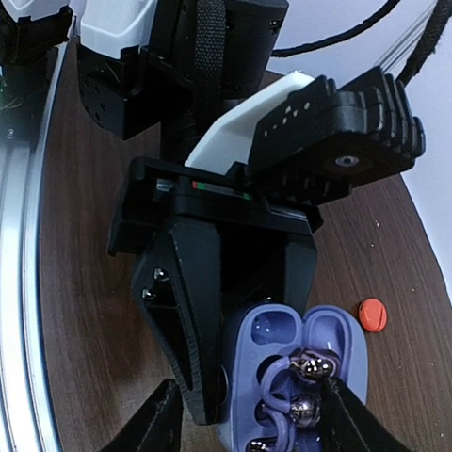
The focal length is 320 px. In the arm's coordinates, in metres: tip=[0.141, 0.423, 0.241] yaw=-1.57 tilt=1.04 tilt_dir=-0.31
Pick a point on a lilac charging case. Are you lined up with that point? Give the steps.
Lilac charging case: at (266, 331)
Spot straight below the gripper: (246, 395)
Gap right in the image ≈ 0.008 m
Gap up in the image ≈ 0.023 m
Image right, in the arm's axes = (cos(yaw), sin(yaw)) = (cos(-1.57), sin(-1.57)) = (0.001, -1.000)
Image up, in the arm's axes = (-sin(yaw), cos(yaw)) = (1.000, 0.001)
Move = gap right × image right + gap up × image up = 0.008 × (0.001, -1.000) + 0.023 × (1.000, 0.001) = (0.023, -0.008) m
New position = tip + move = (0.141, 0.423) + (0.023, -0.008) = (0.164, 0.415) m
Length of the move = √(0.023² + (-0.008)²) = 0.024 m
Lined up (within 0.02 m)? 0.024 ≥ 0.02, so no
